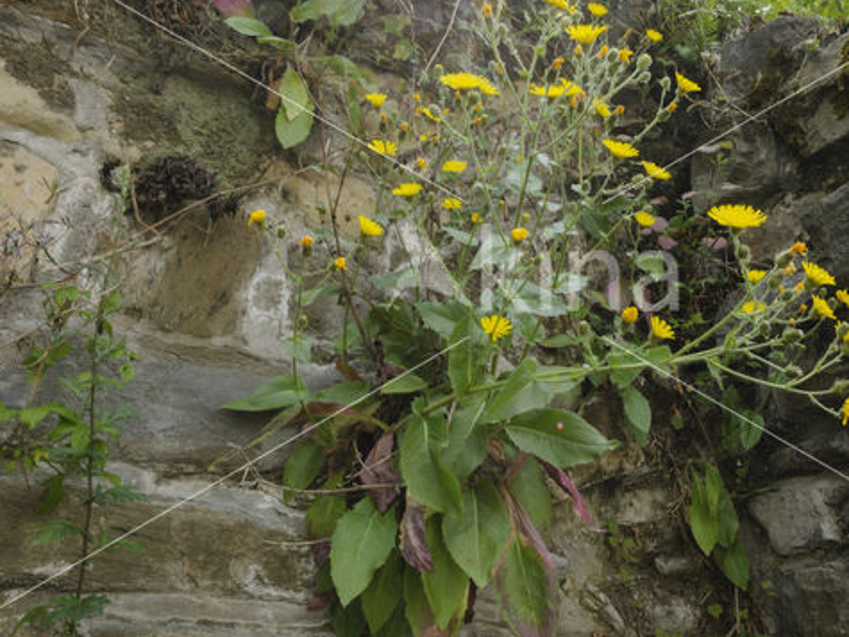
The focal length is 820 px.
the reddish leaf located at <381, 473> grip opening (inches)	2
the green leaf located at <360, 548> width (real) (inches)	3
